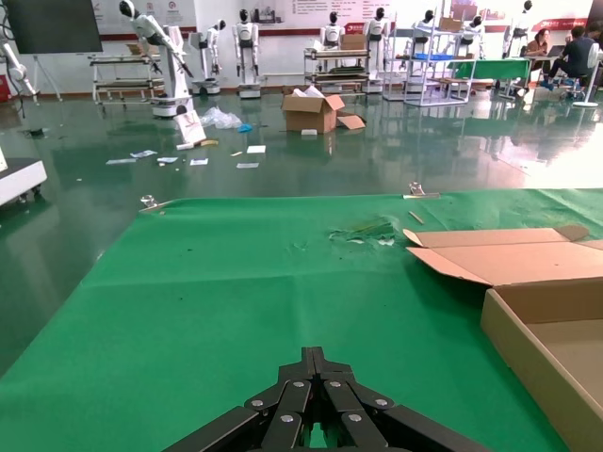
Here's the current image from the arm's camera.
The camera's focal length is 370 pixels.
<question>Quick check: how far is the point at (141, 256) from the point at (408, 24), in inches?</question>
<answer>221.0 in</answer>
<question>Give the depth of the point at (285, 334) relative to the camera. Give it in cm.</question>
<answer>40.7 cm</answer>
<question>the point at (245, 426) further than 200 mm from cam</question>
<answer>nope</answer>
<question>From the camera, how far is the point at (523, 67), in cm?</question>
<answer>474.2 cm</answer>
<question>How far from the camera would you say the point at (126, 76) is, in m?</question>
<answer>5.294 m</answer>
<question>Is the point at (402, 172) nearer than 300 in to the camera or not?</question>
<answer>yep</answer>
